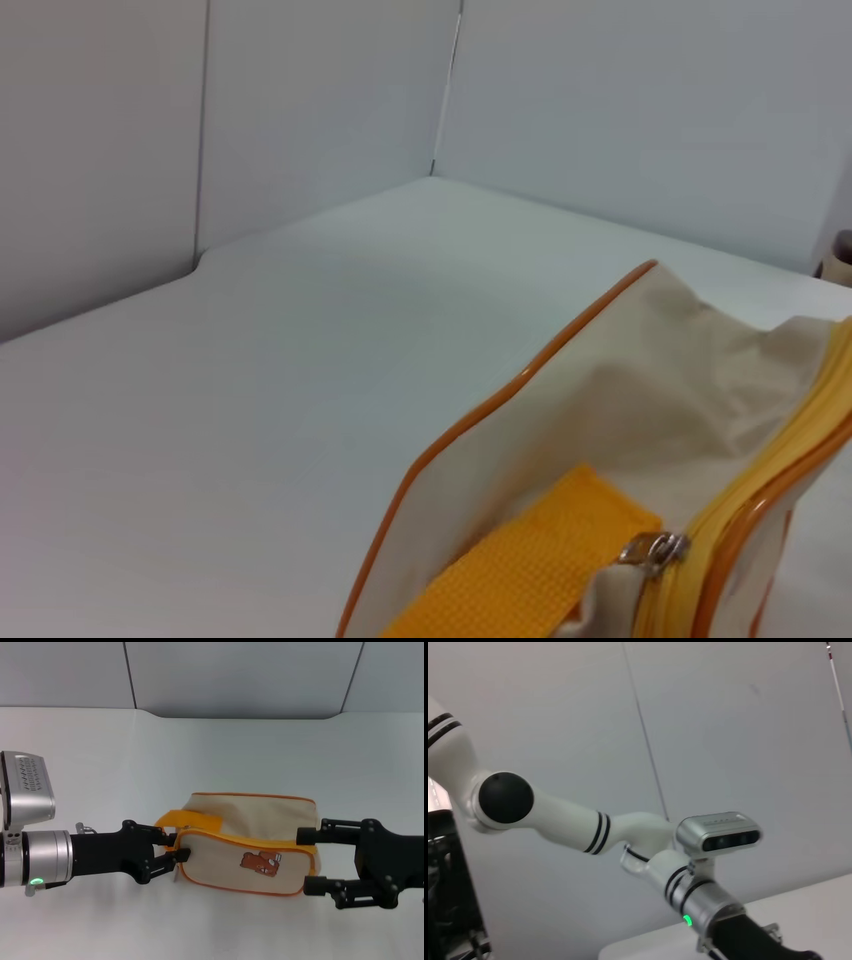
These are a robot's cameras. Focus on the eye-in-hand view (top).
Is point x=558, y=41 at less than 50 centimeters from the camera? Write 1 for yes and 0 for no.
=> 0
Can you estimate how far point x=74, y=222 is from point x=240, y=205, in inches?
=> 6.6 inches.
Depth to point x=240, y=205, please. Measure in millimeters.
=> 638 millimeters.
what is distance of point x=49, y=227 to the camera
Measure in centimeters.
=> 47.2 centimeters.
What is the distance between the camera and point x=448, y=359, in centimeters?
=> 51.4 centimeters.
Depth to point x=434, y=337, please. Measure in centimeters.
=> 54.3 centimeters.
